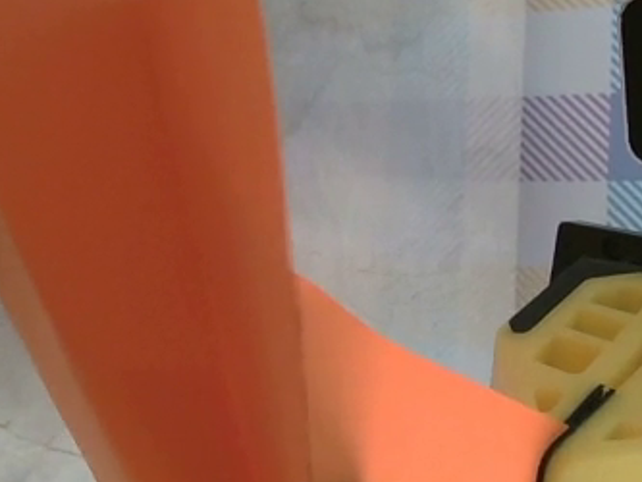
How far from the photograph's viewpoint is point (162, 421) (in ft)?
0.487

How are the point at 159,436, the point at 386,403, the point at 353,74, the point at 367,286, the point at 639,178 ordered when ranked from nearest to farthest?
the point at 386,403, the point at 159,436, the point at 353,74, the point at 367,286, the point at 639,178

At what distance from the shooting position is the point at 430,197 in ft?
1.508

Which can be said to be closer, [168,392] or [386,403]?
[386,403]

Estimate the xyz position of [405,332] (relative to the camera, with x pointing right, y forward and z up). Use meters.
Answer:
(0.048, 0.425, -0.051)

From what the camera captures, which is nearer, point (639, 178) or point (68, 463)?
point (68, 463)

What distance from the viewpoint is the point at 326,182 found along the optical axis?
1.057 ft

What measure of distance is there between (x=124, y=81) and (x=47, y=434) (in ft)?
0.284

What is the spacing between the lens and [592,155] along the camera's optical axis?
72.0cm

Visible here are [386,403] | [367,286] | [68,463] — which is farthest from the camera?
[367,286]

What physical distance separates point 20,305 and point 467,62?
425 millimetres

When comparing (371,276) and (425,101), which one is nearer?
(371,276)

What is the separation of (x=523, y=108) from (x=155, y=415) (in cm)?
65.6

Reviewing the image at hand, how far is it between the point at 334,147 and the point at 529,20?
49.3 centimetres

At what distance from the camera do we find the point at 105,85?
0.158m

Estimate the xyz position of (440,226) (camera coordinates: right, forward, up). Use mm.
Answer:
(76, 479, 9)

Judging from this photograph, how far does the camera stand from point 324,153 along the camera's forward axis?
0.319 meters

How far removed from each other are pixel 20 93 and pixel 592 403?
4.81 inches

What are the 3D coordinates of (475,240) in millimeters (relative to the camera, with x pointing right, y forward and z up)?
(115, 562, 1)

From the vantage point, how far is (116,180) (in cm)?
15.5

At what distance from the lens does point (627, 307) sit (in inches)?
6.26

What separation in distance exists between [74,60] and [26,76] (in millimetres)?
11

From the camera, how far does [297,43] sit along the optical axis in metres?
0.293
